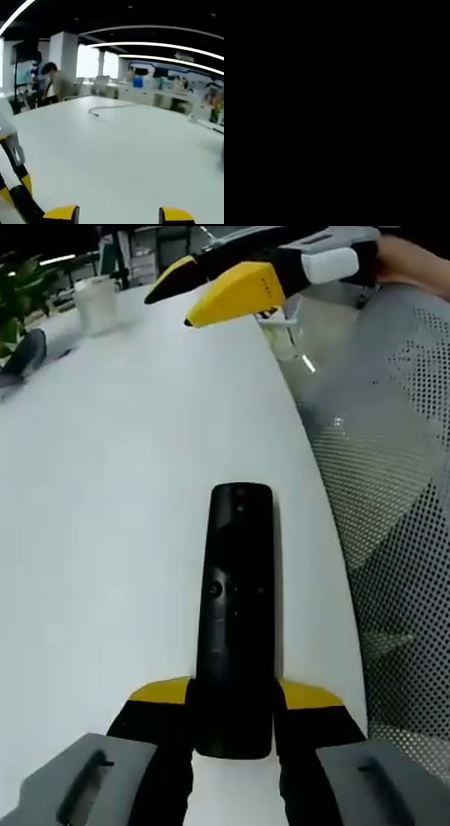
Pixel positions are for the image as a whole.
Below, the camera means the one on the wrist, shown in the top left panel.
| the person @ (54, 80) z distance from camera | 208.5 centimetres. |
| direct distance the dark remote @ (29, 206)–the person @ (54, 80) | 218.0 centimetres. |
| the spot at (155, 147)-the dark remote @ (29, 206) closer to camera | The dark remote @ (29, 206). |
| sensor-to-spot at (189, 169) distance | 32.6 centimetres. |
